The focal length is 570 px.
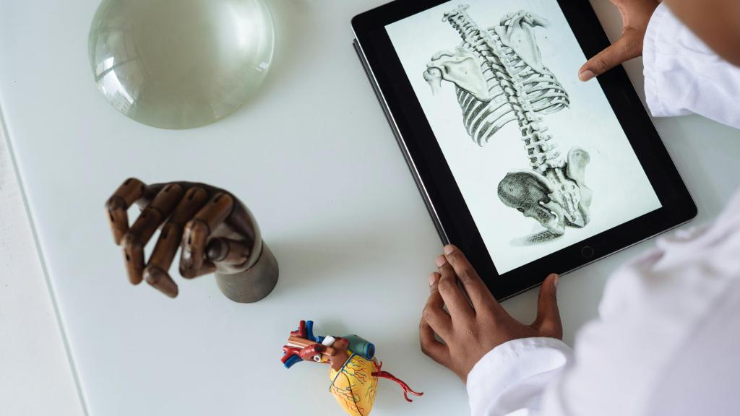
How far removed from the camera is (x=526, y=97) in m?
0.60

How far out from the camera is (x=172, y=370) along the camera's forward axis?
1.82 ft

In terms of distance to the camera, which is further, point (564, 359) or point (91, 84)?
point (91, 84)

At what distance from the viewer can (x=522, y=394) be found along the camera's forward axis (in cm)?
50

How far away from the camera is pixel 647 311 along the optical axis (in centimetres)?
27

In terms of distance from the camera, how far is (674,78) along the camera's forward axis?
577mm

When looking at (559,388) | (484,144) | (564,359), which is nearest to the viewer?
(559,388)

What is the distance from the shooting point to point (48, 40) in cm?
62

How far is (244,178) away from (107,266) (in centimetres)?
16

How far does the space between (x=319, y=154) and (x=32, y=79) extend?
1.04 feet

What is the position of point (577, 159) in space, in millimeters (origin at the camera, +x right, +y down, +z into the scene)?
(214, -50, 589)

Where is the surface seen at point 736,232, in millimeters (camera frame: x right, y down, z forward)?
(174, 12, 271)

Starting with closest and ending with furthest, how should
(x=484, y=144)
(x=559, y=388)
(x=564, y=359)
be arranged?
(x=559, y=388)
(x=564, y=359)
(x=484, y=144)

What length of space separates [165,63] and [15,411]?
55cm

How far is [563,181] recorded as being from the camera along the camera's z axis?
0.58 metres

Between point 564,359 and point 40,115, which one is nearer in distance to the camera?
point 564,359

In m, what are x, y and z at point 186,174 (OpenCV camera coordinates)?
(-0.19, -0.03, 0.59)

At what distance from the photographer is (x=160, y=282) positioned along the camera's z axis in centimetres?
37

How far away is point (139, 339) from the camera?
561mm

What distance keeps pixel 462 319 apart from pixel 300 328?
152 millimetres

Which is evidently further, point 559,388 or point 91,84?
point 91,84

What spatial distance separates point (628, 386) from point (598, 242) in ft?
1.06

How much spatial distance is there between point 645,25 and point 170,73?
0.49 m
